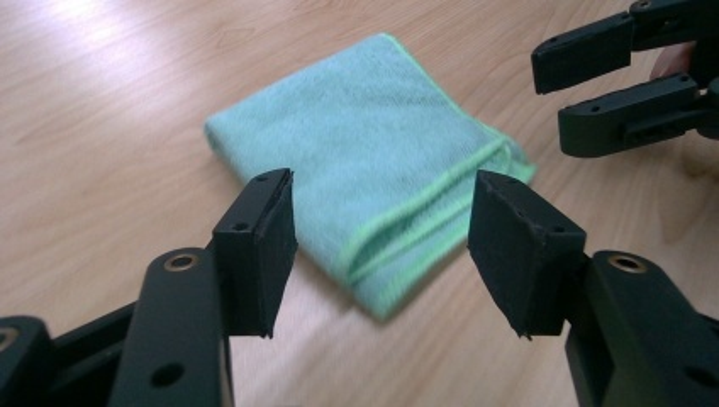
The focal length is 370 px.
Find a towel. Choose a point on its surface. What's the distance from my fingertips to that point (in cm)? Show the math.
Where the fingertips would meet: pixel (392, 210), depth ≈ 11.2 cm
Towel: pixel (355, 122), depth ≈ 19.5 cm
Ahead = object depth − fingertip depth = 19.5 − 11.2 = 8.3 cm
Right of the fingertips ≈ -1.2 cm
Down from the fingertips ≈ -4.5 cm
Distance = √(ahead² + right² + down²) = √(8.3² + (-1.2)² + (-4.5)²) = 9.5 cm
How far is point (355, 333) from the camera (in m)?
0.154
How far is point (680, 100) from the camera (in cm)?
12.6
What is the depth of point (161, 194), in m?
0.185
